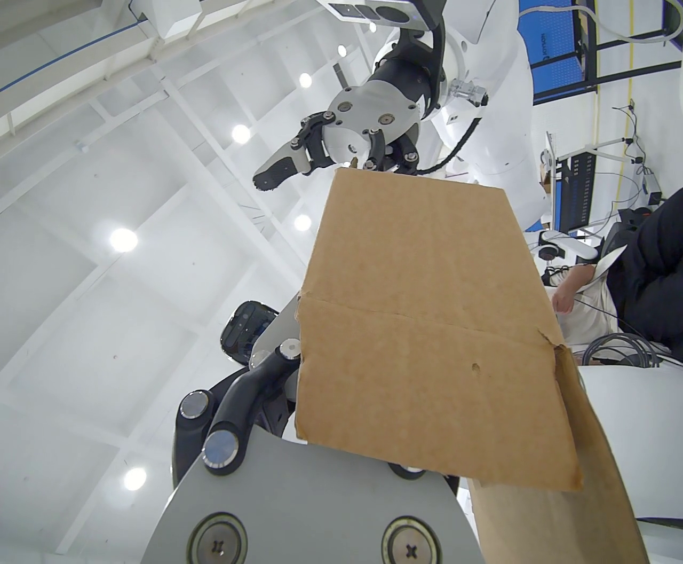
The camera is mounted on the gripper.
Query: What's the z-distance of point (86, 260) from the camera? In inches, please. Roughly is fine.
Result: Looking through the camera, point (86, 260) is about 112in away.
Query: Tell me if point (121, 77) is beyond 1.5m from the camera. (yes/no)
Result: Yes.
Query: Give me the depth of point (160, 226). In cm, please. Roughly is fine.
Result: The z-distance from the camera to point (160, 226) is 324cm.
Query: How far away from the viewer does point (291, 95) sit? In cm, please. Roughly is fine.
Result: Relative to the camera, point (291, 95) sits at a depth of 425cm.
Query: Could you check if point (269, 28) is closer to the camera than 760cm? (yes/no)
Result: Yes.
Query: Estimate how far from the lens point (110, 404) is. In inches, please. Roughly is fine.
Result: Point (110, 404) appears at a camera distance of 119in.
